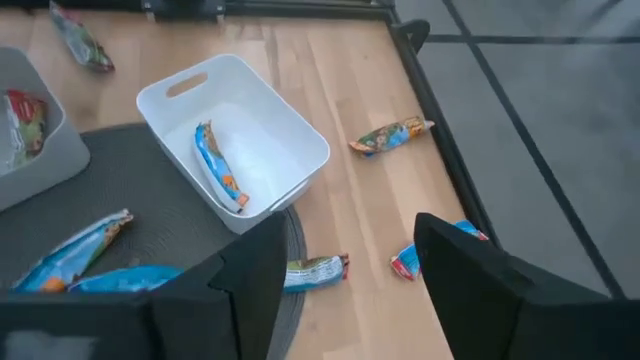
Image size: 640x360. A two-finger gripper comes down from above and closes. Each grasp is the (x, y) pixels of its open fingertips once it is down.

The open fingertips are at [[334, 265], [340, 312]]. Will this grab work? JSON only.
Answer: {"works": false, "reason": "finger_hits_object"}

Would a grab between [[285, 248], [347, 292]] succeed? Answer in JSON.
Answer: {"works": false, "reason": "slips"}

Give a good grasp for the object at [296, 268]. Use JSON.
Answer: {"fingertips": [[312, 249], [320, 298]]}

